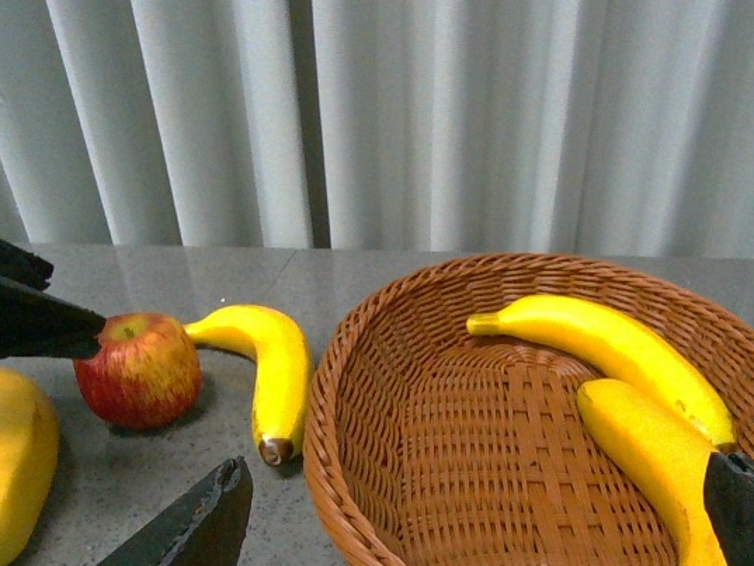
Coming at the apple from the side opposite the gripper: is that from the left or right in the image?
Answer: Left
If this photo were flipped vertically, top to bottom, would the bright-yellow banana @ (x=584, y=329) be on the right or left side of the apple?
Answer: Right
Suppose the bright-yellow banana and a cup placed at the exact middle of the image trade positions. Which way does the bright-yellow banana travel, left or right?
Answer: Left
